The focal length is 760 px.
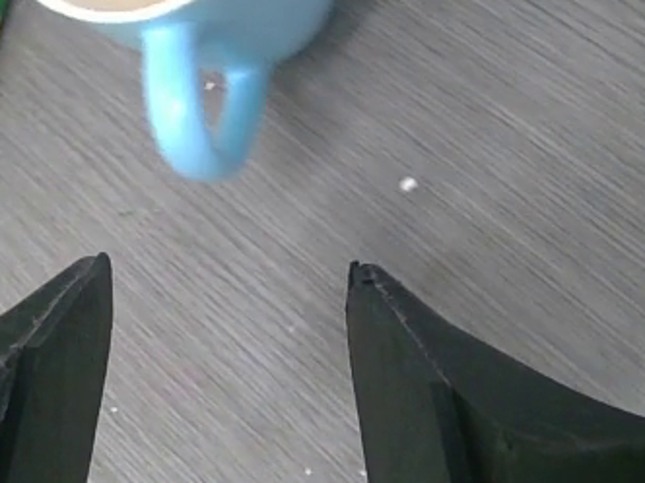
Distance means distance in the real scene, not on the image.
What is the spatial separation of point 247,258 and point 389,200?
53mm

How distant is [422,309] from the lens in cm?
11.8

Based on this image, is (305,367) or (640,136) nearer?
(640,136)

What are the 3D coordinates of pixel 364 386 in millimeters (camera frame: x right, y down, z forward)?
(7, 24, 130)

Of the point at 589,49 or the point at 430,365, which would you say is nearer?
the point at 430,365

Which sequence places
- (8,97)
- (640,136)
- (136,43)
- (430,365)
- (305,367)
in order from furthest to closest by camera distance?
(8,97) > (305,367) > (640,136) > (136,43) > (430,365)

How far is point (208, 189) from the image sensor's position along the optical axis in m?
0.271

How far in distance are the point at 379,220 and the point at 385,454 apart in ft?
0.491

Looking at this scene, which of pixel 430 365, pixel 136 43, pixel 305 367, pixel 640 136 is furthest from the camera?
pixel 305 367

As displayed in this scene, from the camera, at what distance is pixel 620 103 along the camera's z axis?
0.242 m

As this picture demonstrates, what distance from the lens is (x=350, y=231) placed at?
0.260m

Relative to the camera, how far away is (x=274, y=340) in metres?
0.265

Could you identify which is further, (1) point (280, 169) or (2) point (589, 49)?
(1) point (280, 169)

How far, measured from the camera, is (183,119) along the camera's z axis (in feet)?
0.569

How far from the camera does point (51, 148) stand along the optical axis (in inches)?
11.26

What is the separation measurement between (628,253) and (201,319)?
0.141m

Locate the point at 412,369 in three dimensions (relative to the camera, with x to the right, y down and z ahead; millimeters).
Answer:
(11, 16, 96)

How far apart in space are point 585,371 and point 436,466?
0.173 meters

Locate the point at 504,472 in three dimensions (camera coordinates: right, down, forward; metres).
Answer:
(0.015, 0.019, 0.065)

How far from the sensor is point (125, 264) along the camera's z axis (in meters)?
0.278

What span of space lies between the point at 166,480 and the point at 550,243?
155 mm

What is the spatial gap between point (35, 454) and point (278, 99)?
189mm

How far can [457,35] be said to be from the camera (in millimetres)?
253
